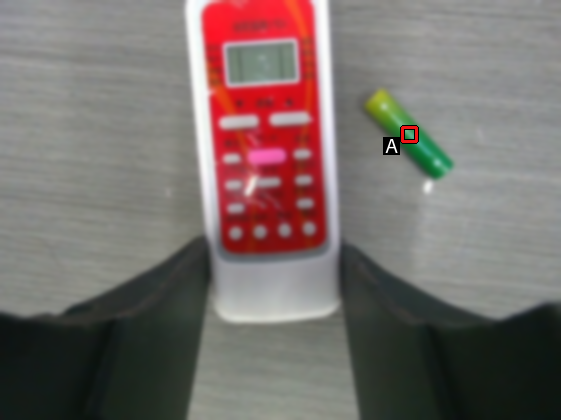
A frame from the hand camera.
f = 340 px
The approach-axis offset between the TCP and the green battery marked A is 2.7 centimetres.
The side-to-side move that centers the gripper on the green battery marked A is 5.3 centimetres right.
